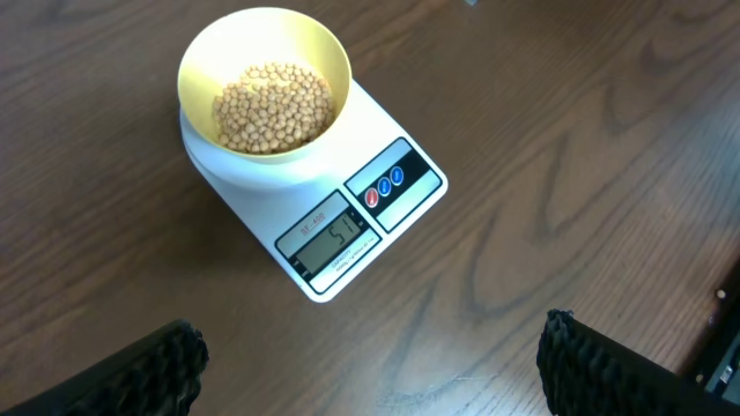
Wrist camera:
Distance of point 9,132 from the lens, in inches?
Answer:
12.6 inches
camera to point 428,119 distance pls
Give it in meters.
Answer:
0.357 meters
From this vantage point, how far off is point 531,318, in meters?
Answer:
0.313 meters
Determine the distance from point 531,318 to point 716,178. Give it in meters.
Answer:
0.245 meters
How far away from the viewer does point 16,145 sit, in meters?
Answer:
0.317 meters
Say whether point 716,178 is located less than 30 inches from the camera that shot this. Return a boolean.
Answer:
True
